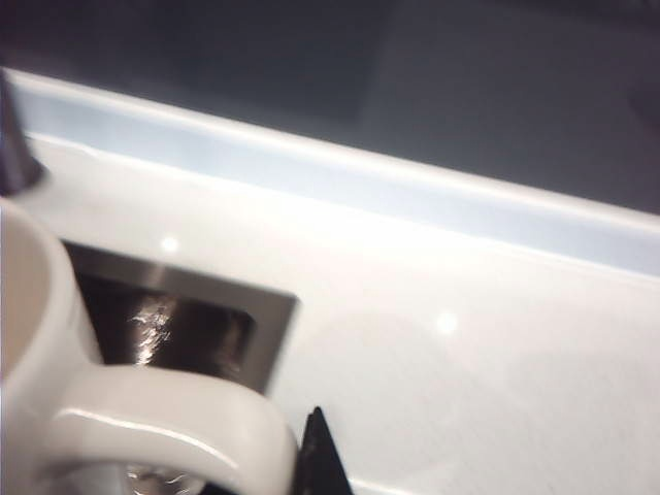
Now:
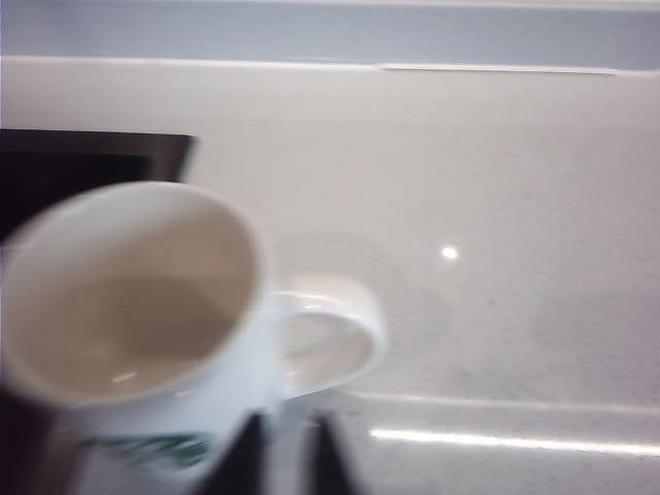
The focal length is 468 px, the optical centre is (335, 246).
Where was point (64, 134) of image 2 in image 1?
[177, 274]
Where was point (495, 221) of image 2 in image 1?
[602, 474]
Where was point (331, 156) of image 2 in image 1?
[437, 352]
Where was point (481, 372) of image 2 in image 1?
out of view
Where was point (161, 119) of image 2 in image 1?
[270, 269]
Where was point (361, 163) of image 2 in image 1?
[467, 368]
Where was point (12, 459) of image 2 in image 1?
out of view
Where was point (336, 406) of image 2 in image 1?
out of view
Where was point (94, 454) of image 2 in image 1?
out of view
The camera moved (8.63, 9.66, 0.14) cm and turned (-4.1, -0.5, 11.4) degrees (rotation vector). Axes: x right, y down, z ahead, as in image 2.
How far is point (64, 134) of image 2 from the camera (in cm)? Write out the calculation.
Same point in image 1: (177, 274)
Lens distortion: small
Corrected for the turn = (177, 274) rotated by (4.1, 0.5, -11.4) degrees = (187, 271)
Disparity in y = 271 - 134 = 137 px
Pixels from centre = 271 - 246 = 25 px
Depth = (focal length * move down - pixels from centre * move ahead) / disparity = (468 * 9.66 - 25 * 0.14) / 137 = (4520.88 - 3.5) / 137 = 4517.38 / 137 = 33.0 cm
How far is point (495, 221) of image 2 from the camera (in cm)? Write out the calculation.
Same point in image 1: (602, 474)
Lens distortion: small
Corrected for the turn = (602, 474) rotated by (4.1, 0.5, -11.4) degrees = (636, 380)
Disparity in y = 380 - 221 = 159 px
Pixels from centre = 380 - 246 = 134 px
Depth = (focal length * move down - pixels from centre * move ahead) / disparity = (468 * 9.66 - 134 * 0.14) / 159 = (4520.88 - 18.76) / 159 = 4502.12 / 159 = 28.3 cm
